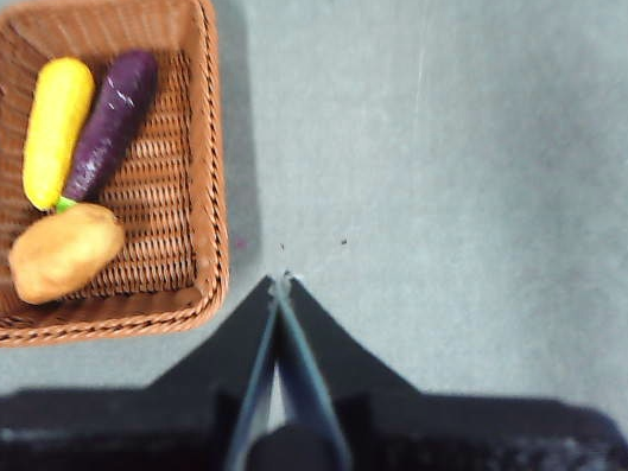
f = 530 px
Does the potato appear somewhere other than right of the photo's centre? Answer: yes
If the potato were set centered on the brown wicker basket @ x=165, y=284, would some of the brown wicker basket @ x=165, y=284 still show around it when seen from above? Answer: yes
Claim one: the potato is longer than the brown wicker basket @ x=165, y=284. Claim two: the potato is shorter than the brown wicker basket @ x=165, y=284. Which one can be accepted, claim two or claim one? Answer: claim two
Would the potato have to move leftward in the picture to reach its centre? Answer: no
